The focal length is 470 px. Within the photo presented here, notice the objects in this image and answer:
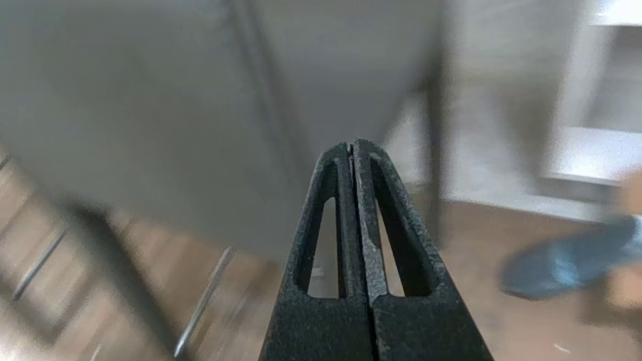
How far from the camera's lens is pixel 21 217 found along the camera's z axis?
1219 mm

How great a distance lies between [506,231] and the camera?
0.97m

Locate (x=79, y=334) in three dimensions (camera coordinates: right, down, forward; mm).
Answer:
(-503, 322, 974)

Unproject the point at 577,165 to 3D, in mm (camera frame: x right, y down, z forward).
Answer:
(497, -29, 906)

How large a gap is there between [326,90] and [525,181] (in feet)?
2.40

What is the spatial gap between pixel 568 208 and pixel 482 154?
0.736ft

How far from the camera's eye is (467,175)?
1.09 m

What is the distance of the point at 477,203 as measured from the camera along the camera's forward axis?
1028 millimetres

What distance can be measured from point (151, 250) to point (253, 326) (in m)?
0.33

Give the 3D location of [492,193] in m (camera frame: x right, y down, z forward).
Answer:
(0.380, 0.031, 1.039)

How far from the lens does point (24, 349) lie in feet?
3.20

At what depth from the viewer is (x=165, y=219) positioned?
15.89 inches

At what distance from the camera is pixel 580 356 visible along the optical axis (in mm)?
785

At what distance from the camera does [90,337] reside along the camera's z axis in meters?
0.96

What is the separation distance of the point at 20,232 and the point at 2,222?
0.08m

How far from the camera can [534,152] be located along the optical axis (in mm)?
1096

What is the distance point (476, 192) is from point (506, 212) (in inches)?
3.17
